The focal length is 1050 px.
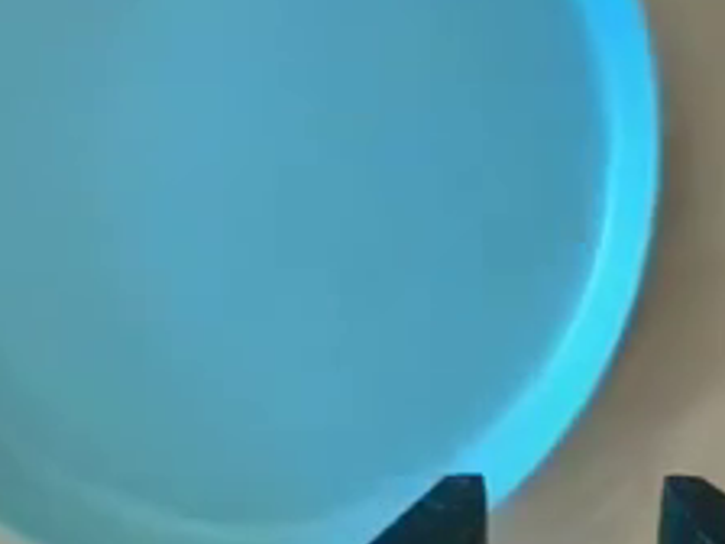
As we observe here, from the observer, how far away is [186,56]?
0.23m

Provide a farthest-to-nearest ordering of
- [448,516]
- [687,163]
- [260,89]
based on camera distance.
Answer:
[260,89] → [687,163] → [448,516]

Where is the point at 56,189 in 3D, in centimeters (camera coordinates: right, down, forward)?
(-6.7, -1.8, 24.5)

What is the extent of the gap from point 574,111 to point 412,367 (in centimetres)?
6.4

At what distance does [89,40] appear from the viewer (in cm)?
23.8

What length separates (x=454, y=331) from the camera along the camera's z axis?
22.3 cm

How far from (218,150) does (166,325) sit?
0.04 m

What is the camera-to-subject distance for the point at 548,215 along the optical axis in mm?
214

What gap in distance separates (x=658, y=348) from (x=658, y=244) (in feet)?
0.07

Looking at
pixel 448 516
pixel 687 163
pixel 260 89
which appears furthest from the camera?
pixel 260 89

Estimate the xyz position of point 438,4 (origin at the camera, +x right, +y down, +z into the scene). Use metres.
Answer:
(0.016, -0.054, 0.216)

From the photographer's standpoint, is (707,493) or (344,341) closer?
(707,493)

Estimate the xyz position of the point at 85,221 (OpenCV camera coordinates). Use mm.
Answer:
(-61, -11, 244)

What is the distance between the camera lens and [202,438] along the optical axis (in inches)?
9.52

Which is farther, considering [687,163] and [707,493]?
[687,163]

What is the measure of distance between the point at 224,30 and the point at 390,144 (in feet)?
0.14

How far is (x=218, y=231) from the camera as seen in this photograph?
0.24 m

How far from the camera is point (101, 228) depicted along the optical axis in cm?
24.3

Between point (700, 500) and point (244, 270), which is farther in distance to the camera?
point (244, 270)

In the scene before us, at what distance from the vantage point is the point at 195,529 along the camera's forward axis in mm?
242

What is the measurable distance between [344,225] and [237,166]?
0.087 feet

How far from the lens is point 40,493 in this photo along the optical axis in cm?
24.9

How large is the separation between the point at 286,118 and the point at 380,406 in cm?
6.5
